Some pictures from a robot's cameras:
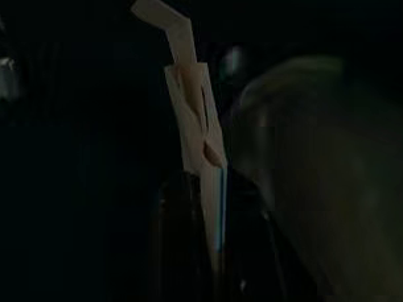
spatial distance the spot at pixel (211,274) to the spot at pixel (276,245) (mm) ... 11
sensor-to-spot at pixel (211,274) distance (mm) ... 83
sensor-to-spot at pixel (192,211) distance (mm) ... 90
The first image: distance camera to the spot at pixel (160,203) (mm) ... 93
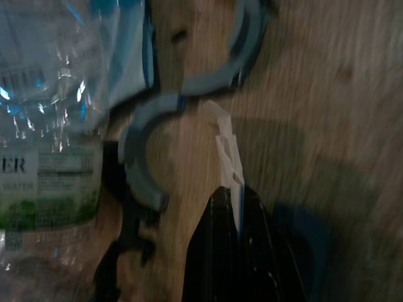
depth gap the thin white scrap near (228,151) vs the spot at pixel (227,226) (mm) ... 38
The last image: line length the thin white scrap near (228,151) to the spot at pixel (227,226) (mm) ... 44
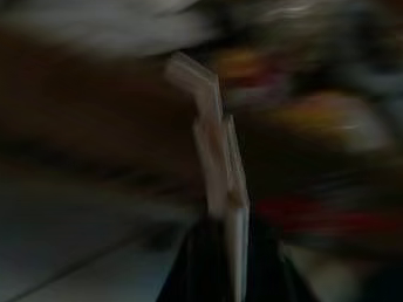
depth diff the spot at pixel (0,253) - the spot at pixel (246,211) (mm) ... 728
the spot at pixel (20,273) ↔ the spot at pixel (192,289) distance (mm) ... 812
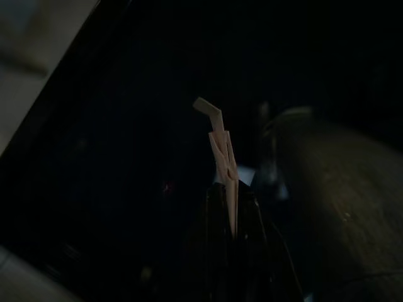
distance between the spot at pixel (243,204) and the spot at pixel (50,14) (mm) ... 995
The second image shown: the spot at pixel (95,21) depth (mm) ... 190
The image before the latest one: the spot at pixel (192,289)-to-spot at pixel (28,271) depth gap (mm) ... 727
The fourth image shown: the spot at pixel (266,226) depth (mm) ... 79
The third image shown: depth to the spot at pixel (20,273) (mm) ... 806
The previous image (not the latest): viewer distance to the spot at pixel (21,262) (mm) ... 814
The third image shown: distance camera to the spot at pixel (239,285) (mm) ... 82
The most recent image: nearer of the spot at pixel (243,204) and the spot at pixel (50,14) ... spot at pixel (243,204)
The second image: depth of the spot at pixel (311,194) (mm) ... 138
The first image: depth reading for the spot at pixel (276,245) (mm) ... 87
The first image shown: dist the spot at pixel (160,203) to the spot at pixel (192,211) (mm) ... 6
